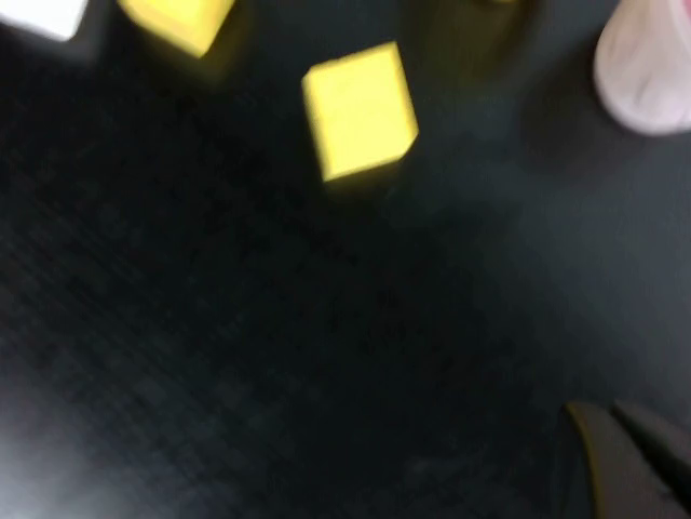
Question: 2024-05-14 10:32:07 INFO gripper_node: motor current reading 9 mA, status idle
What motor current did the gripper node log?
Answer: 9 mA

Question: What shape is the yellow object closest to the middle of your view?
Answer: It is shaped like a cube.

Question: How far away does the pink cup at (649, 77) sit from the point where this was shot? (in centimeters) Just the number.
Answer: 26.0

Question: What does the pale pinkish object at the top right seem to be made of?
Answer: It looks like it is made of plastic.

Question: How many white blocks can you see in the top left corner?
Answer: There is one white block there.

